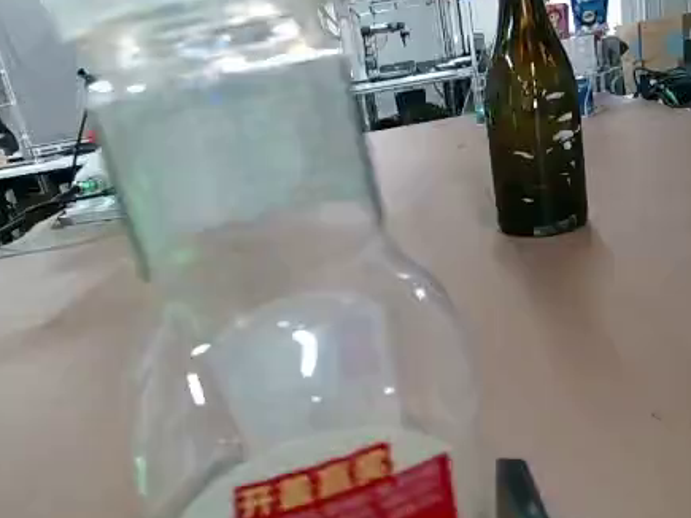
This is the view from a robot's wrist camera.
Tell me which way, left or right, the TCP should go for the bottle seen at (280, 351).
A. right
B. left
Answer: B. left
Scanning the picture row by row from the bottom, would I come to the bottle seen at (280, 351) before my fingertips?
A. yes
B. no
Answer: B. no
